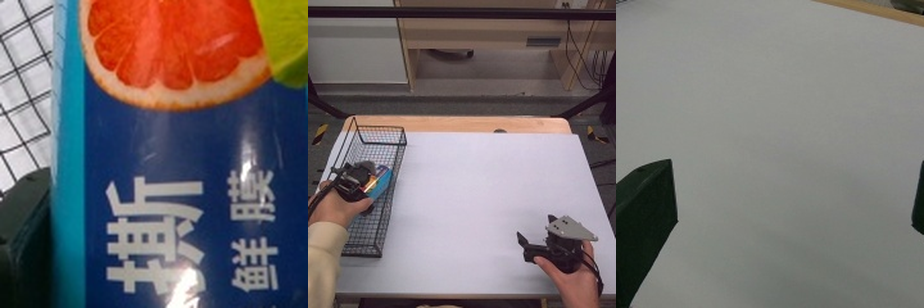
1. Does the camera see the blue box seen at [213, 231] at a greater distance than the surface at [25, 41]? Answer in JSON.
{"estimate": false}
2. Does the camera see the surface at [221, 13] at a greater distance than the surface at [31, 23]? Answer in JSON.
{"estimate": false}
3. What's the straight distance from the surface at [31, 23] over to the blue box seen at [213, 231] in cm? Answer in JSON.
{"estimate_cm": 13.4}
4. The surface at [25, 41] and the surface at [264, 21]: distance in cm? Answer in JSON.
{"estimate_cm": 12.8}
5. Checking: how far is the surface at [272, 304] from my camera right now in cm? Answer in JSON.
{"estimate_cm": 6.0}
